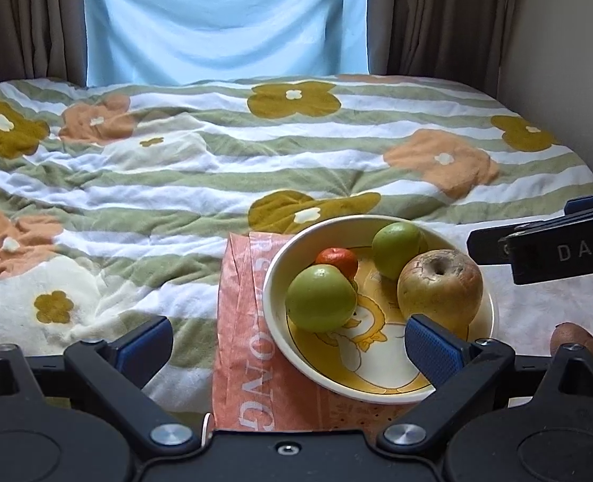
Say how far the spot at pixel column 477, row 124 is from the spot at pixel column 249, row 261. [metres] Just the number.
1.00

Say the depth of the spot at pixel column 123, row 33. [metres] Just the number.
1.31

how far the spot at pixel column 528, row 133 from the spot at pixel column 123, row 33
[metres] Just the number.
1.51

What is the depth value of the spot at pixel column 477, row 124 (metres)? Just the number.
1.09

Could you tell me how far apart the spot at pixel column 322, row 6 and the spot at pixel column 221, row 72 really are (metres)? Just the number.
0.50

